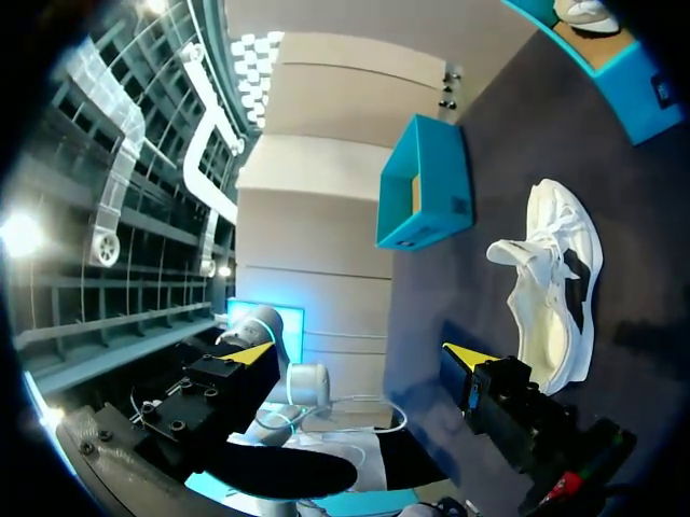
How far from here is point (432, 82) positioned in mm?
1731

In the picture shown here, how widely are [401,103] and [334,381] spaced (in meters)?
2.904

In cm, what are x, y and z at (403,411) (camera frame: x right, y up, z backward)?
(16.1, -54.0, -69.9)

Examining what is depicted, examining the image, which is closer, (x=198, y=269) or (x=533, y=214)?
(x=533, y=214)

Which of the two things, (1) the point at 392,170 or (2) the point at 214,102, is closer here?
(1) the point at 392,170

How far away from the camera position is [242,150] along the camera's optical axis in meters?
5.520

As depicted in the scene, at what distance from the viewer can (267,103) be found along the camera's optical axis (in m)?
1.687

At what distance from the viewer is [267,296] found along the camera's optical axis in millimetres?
1938

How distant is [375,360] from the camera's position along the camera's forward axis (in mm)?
2160

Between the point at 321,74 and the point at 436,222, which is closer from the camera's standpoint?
the point at 436,222

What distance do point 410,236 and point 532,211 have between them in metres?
0.391

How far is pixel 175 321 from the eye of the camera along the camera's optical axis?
186.03 inches

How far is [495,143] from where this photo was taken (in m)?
0.383

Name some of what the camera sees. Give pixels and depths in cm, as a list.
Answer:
- shoe [550,292]: 17.0 cm
- teal box [426,183]: 46.0 cm

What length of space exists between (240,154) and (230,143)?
584 millimetres

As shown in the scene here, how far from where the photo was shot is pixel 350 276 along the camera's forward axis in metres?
2.061

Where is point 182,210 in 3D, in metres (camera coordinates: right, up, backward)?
(-4.712, 1.454, -4.572)

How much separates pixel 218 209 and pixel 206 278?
240.9 centimetres
